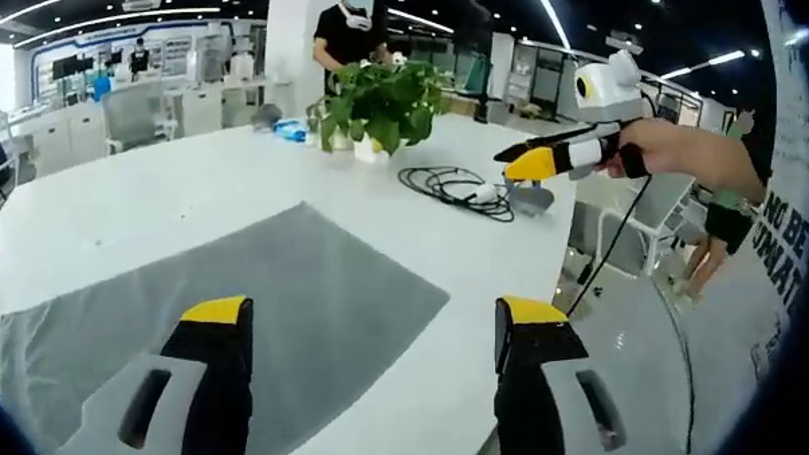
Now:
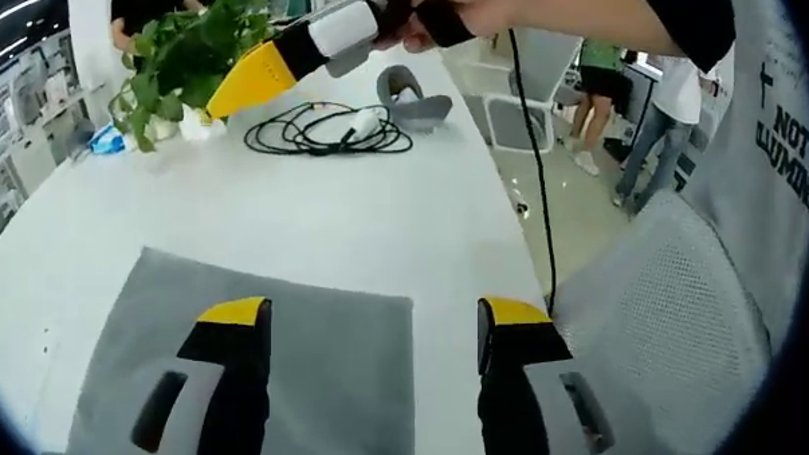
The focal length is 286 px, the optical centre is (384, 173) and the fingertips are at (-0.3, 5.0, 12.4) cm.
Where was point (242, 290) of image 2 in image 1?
[348, 246]
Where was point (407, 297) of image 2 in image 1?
[446, 291]
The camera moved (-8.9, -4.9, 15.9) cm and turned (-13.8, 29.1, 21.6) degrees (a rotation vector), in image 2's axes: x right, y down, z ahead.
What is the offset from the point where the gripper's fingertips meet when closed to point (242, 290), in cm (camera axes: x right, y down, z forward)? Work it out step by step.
Match in image 1: (348, 246)
Lens distortion: too large to triangulate
Estimated depth ~ 25.1 cm
Right of the camera ~ -14.8 cm
Down from the camera ~ 12.2 cm
Offset = (right, down, depth) - fingertips = (-14.8, 12.2, 25.1) - (-0.3, 5.0, 12.4) = (-14.5, 7.2, 12.7) cm
Between the fingers? no
